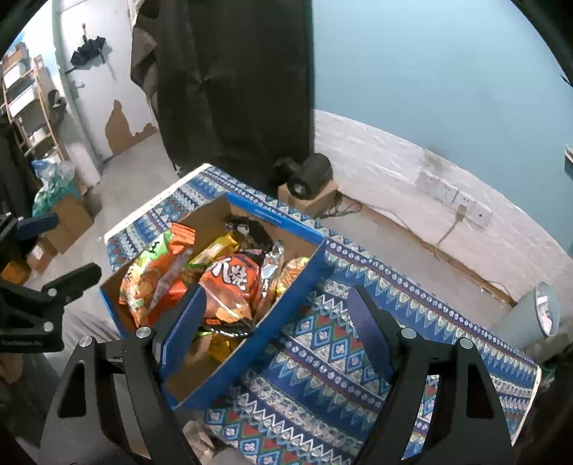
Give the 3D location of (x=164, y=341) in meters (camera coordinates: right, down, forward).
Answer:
(-0.042, 0.041, 0.068)

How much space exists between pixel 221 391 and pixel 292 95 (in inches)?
34.88

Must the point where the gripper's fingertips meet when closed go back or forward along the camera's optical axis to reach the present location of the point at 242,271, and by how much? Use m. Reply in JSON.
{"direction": "forward", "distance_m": 0.169}

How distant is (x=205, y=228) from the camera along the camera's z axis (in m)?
0.416

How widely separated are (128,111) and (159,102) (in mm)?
1835

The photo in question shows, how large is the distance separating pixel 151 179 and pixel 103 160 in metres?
1.119

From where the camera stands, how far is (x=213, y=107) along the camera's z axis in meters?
0.551

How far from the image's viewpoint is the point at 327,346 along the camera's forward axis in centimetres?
29.7

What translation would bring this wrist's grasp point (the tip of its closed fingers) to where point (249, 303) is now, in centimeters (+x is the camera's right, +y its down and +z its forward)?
(-3.9, 6.1, 15.8)

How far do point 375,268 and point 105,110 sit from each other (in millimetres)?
2609

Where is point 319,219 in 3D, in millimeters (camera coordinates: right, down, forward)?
(192, -58, 1000)

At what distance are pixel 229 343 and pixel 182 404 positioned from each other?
13.6cm

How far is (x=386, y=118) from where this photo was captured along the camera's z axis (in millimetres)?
658

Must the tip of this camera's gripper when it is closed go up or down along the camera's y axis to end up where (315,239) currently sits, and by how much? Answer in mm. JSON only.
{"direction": "up", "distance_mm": 25}

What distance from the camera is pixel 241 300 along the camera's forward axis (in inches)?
10.08

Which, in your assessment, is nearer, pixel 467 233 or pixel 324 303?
pixel 324 303

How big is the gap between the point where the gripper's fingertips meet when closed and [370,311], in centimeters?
5.8

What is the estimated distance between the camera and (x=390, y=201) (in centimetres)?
86.8

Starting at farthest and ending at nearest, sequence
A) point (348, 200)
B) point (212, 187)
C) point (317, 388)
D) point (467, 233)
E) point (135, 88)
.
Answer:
point (135, 88) → point (348, 200) → point (467, 233) → point (212, 187) → point (317, 388)

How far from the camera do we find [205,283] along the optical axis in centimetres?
24.8

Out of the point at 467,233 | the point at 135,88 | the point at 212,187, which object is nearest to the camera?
the point at 212,187

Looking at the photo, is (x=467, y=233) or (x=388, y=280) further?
(x=467, y=233)

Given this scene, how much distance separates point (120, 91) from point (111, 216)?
4.880ft

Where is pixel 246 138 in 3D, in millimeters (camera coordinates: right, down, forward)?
(-105, -318, 706)

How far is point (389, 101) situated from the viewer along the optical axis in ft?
1.979

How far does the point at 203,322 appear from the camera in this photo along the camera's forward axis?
0.758 ft

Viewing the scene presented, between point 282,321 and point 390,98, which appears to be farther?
point 390,98
